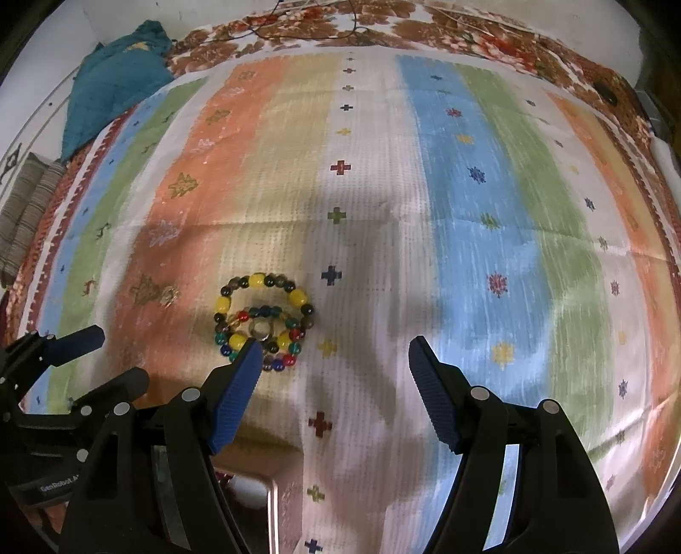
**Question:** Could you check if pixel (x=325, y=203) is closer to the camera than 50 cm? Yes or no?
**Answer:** Yes.

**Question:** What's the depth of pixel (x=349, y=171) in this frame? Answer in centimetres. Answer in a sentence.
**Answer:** From where the picture was taken, pixel (x=349, y=171) is about 24 cm away.

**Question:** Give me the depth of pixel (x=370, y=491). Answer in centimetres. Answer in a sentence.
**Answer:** From where the picture was taken, pixel (x=370, y=491) is about 14 cm away.

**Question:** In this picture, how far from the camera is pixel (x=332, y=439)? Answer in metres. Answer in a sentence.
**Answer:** From where the picture was taken, pixel (x=332, y=439) is about 0.16 m away.

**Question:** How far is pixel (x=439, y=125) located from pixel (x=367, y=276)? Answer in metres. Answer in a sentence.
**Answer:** distance from pixel (x=439, y=125) to pixel (x=367, y=276) is roughly 0.22 m

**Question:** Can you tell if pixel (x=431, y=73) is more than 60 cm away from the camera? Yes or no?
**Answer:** No.

